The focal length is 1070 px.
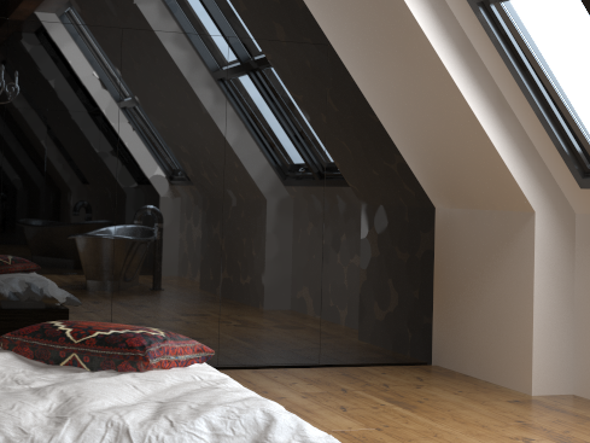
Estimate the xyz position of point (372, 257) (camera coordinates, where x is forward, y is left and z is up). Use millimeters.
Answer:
(6842, -485, -225)

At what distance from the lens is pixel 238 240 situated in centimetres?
650

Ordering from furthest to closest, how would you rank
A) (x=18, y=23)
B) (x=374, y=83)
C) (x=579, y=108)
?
(x=374, y=83) → (x=18, y=23) → (x=579, y=108)

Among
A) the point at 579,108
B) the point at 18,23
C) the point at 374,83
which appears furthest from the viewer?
the point at 374,83

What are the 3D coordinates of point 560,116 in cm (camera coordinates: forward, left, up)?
(566, -138, 55)

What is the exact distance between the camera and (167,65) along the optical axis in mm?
6289

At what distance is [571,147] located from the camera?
5.73m

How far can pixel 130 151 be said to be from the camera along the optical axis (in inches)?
245

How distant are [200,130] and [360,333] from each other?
1638mm

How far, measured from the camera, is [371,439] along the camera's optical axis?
4.75 meters

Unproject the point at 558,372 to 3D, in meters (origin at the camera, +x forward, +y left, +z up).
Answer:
(6.07, -1.44, -0.82)

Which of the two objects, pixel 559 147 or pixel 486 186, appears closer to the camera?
pixel 559 147

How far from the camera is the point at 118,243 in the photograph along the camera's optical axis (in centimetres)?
622

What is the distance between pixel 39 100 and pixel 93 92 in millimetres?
319

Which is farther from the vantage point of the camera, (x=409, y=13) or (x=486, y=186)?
(x=486, y=186)

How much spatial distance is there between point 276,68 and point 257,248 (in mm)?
1111

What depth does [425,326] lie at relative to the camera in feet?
23.0

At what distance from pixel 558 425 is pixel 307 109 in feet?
8.08

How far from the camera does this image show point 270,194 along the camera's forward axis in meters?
6.57

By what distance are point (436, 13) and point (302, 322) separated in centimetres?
210

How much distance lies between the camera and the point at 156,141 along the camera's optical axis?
20.6 feet

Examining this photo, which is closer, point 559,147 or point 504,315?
point 559,147

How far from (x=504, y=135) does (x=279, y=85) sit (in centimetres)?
145
